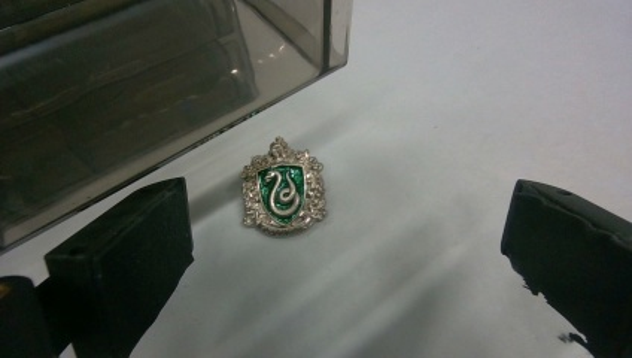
object width the small metal badge (cm):
3.2
the small metal badge camera range (cm):
13.0
